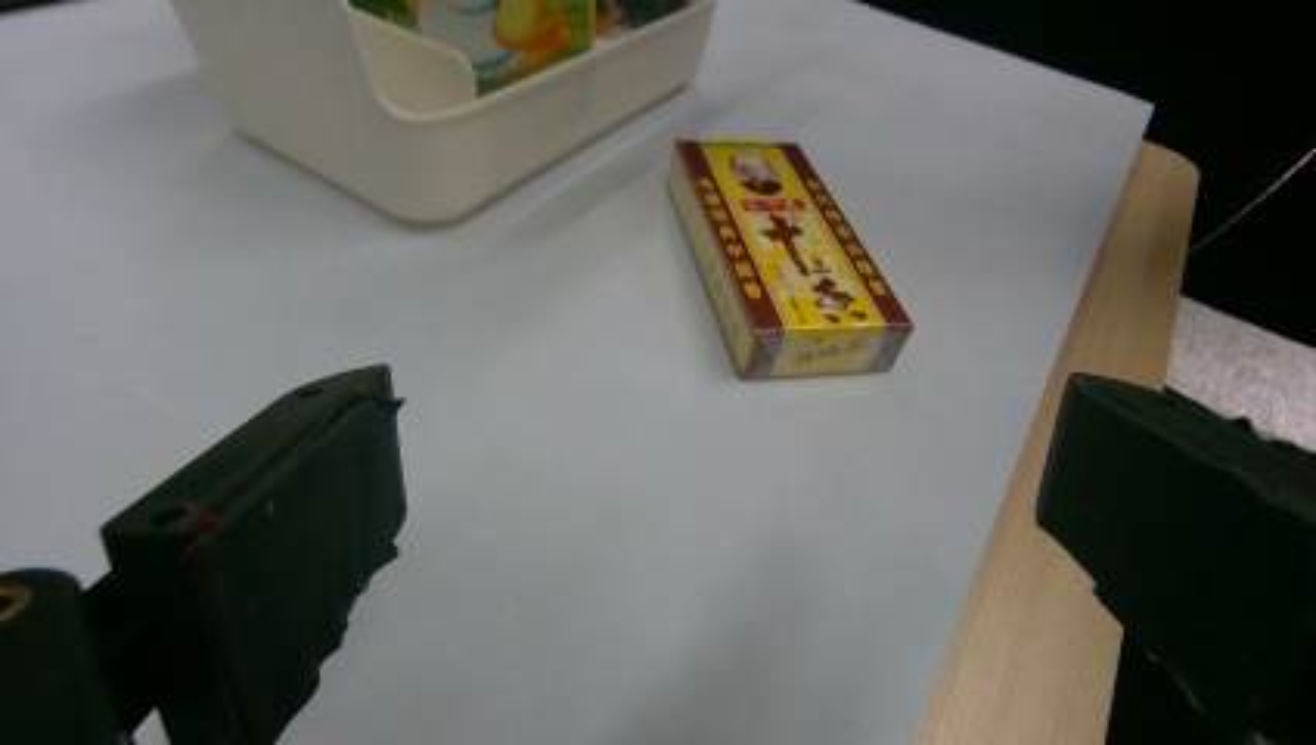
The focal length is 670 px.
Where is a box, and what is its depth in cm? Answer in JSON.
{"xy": [805, 305], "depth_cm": 22.5}
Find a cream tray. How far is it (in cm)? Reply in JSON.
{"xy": [339, 85], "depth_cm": 22.0}
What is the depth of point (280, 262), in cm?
24.1
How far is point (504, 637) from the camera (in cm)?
16.2
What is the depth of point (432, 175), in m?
0.241
